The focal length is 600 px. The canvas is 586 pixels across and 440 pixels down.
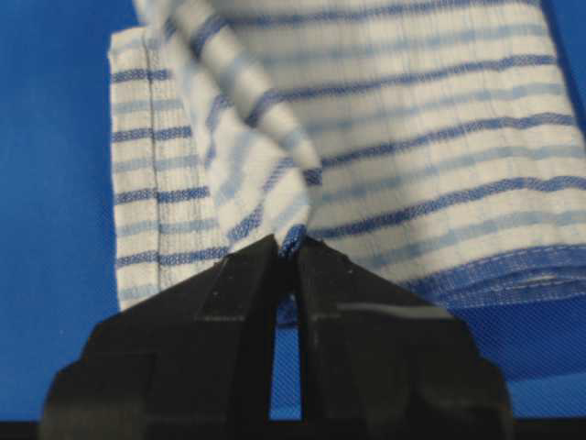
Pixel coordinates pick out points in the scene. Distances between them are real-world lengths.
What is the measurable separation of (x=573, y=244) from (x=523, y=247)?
0.052ft

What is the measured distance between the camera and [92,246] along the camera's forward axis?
0.778ft

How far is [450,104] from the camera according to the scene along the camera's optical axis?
220mm

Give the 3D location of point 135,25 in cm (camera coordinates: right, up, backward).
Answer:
(-6.9, 9.1, -26.6)

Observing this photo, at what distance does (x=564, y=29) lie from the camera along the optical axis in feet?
0.79

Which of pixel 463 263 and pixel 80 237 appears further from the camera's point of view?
pixel 80 237

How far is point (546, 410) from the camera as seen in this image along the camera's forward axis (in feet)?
0.64

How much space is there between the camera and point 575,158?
0.20 metres

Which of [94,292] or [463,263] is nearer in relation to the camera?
[463,263]

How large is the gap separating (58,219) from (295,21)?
0.405ft

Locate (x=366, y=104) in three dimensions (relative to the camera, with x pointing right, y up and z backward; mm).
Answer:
(29, 47, -223)

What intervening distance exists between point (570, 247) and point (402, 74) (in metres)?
0.09

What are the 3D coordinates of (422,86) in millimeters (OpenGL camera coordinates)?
(50, 53, -224)

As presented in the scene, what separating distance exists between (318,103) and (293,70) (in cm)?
1.6

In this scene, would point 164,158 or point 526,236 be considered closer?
point 526,236

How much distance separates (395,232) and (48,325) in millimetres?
137

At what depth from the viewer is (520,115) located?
214 mm

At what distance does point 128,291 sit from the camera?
0.21 meters

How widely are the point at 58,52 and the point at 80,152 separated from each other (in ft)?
0.17

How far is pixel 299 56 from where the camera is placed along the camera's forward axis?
22.5 cm

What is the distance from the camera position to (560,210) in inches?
7.69
